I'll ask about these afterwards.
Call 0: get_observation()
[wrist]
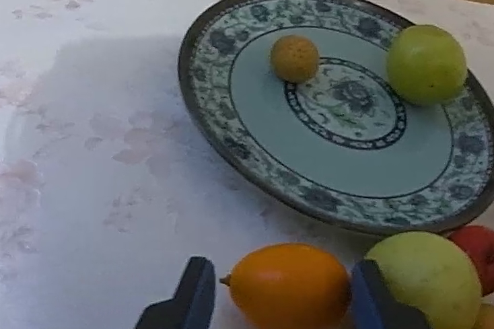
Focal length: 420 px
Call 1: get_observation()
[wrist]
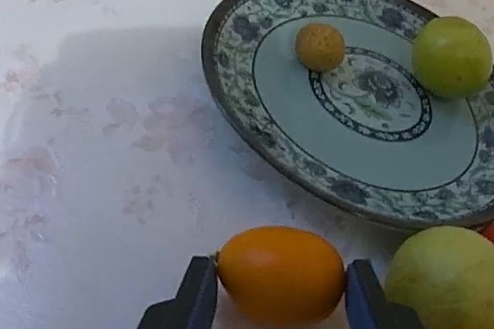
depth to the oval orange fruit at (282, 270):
109 millimeters.
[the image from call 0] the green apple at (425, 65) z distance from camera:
195 millimeters.
